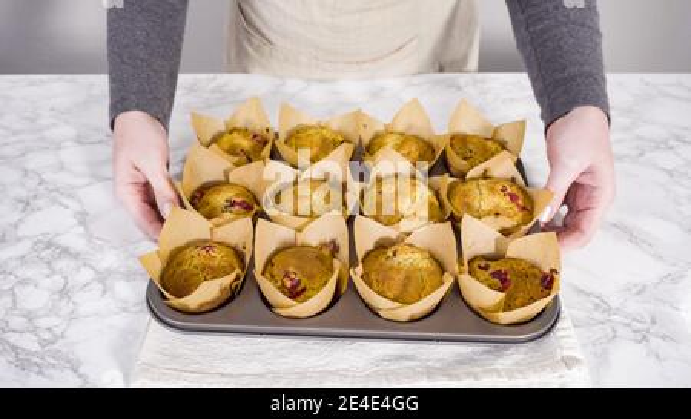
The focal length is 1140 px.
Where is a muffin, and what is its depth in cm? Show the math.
Location: (513, 280)
Endpoints: (469, 267), (550, 290)
Apparent span = √((550 - 469)² + (290 - 267)²) = 84 px
Real span ≈ 7.4 cm
Depth = focal length · real span / apparent span = 1140 · 7.4 / 84 = 100.4 cm
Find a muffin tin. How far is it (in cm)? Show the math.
Location: (352, 316)
Endpoints: (152, 313), (555, 320)
Apparent span = √((555 - 152)² + (320 - 313)²) = 403 px
Real span ≈ 34.6 cm
Depth = focal length · real span / apparent span = 1140 · 34.6 / 403 = 97.9 cm
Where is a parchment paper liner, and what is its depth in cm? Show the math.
Location: (195, 232)
Endpoints: (166, 303), (240, 218)
Apparent span = √((240 - 166)² + (303 - 218)²) = 113 px
Real span ≈ 10.1 cm
Depth = focal length · real span / apparent span = 1140 · 10.1 / 113 = 101.9 cm
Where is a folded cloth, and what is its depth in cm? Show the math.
Location: (355, 362)
Endpoints: (137, 362), (585, 366)
Apparent span = √((585 - 137)² + (366 - 362)²) = 448 px
Real span ≈ 38.3 cm
Depth = focal length · real span / apparent span = 1140 · 38.3 / 448 = 97.5 cm
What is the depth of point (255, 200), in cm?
110.1
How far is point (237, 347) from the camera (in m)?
0.987
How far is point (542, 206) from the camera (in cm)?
107.2
